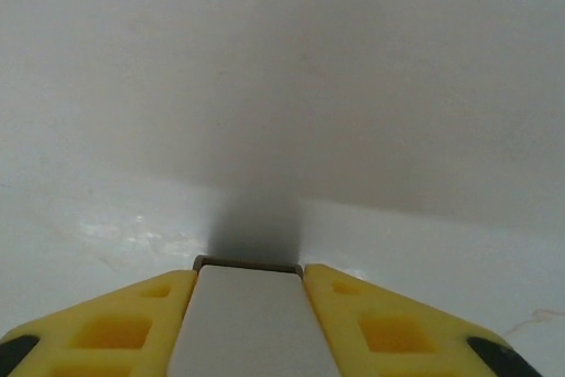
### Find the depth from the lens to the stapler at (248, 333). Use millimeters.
63

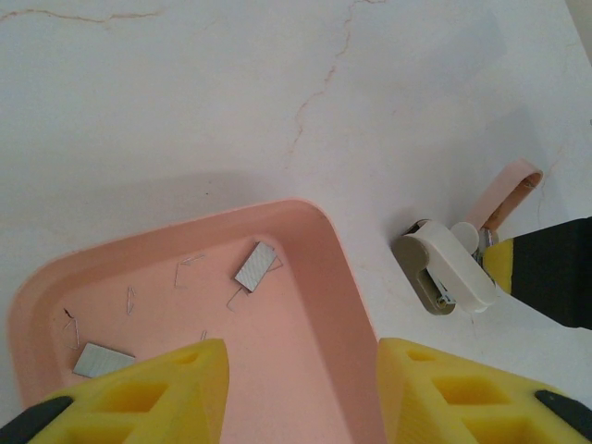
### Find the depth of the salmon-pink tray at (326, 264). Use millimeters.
184

